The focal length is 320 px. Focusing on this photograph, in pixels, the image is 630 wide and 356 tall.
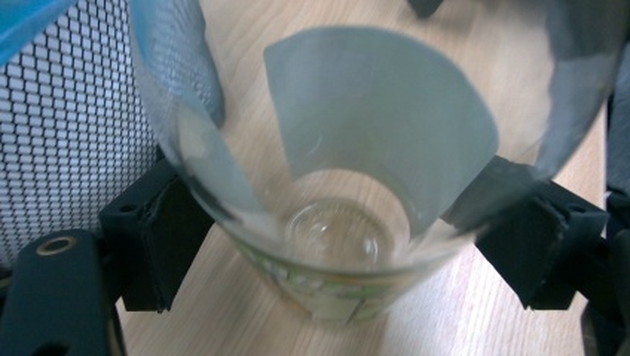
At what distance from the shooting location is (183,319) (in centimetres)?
14.6

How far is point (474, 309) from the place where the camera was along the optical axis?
146 mm

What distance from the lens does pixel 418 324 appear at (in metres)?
0.143

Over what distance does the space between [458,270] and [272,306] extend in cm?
9.0

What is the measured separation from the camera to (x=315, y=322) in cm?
14.5

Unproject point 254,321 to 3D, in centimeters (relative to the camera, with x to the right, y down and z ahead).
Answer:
(-2.7, 6.5, 14.5)

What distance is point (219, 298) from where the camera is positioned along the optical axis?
0.150 m

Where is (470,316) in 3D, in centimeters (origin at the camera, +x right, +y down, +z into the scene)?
(7.0, 6.3, 14.4)

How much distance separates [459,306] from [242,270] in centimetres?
10.2

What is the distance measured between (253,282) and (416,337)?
0.078 meters

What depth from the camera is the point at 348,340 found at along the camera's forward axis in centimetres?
14.1

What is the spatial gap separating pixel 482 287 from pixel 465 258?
0.046 feet

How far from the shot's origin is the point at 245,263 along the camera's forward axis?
15.7 cm

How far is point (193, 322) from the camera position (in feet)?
0.476
